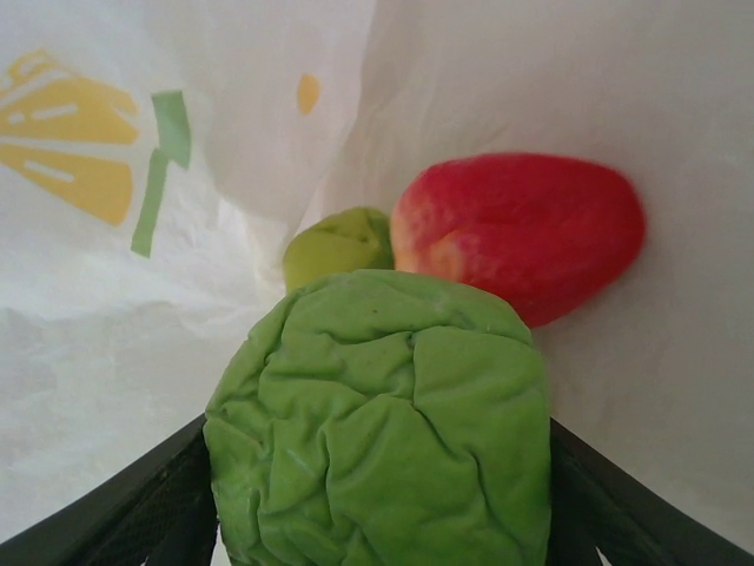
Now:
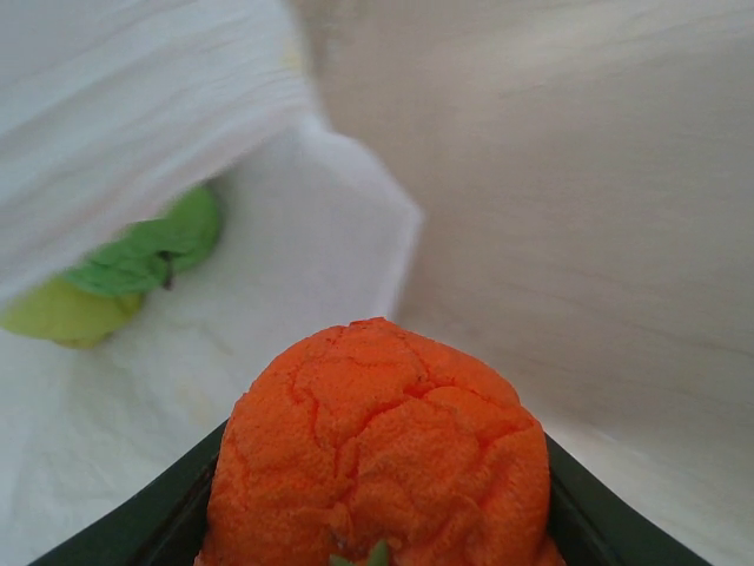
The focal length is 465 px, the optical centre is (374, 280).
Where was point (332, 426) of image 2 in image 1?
moved
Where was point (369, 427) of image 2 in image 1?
moved
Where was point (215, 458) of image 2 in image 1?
on the gripper
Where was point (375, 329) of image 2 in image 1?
moved
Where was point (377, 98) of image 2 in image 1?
out of view
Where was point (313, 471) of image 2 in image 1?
moved
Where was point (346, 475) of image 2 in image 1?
moved
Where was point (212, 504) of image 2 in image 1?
on the gripper
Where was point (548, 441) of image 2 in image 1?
on the gripper
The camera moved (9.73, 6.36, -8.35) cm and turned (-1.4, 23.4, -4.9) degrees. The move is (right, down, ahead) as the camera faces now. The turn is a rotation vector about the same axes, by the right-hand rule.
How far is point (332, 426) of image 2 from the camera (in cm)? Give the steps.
Match in image 1: it moved, so can't triangulate
Estimated depth ~ 7.2 cm
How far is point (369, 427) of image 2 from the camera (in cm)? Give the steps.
Match in image 1: it moved, so can't triangulate
Estimated depth ~ 7.2 cm
